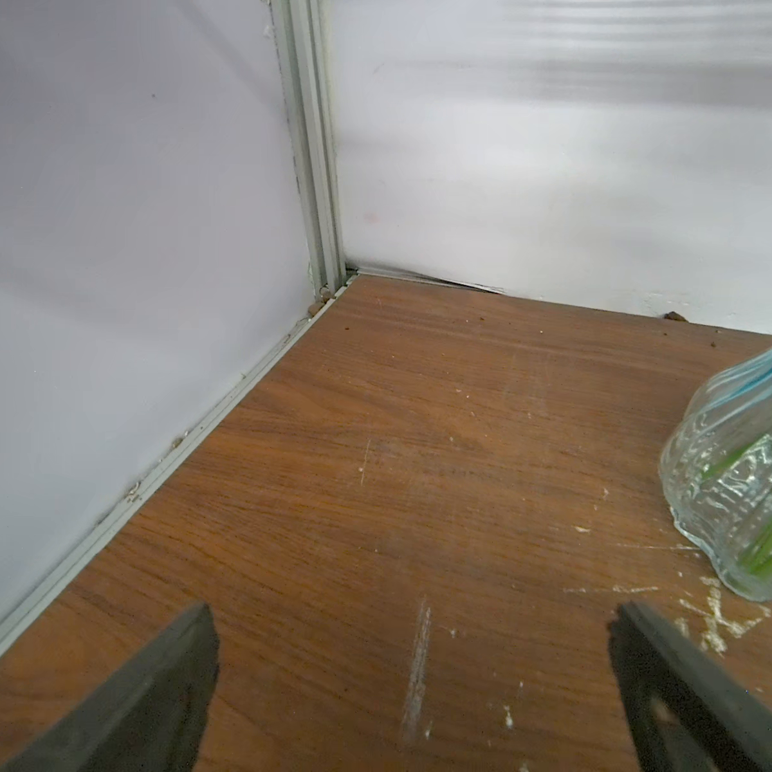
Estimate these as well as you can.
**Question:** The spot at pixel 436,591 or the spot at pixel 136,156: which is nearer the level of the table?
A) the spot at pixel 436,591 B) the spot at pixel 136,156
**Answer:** A)

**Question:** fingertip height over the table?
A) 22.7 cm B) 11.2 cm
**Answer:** B)

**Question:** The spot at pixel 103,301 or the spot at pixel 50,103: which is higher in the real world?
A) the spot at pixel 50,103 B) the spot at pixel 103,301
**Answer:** A)

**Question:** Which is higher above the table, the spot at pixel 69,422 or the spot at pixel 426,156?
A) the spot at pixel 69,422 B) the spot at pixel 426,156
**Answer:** B)

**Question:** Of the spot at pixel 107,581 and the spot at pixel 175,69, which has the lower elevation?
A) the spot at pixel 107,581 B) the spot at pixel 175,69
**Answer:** A)

